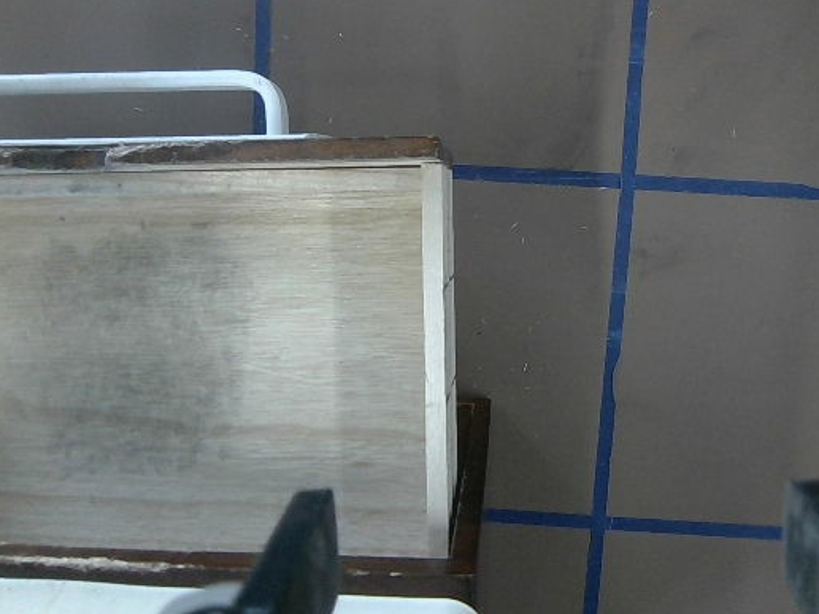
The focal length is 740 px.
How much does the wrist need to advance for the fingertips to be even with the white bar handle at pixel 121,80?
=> That'd be 7.2 inches.
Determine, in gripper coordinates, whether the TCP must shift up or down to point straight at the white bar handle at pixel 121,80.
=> It's up.
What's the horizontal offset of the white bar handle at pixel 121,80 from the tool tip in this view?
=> Around 7.3 inches to the left.
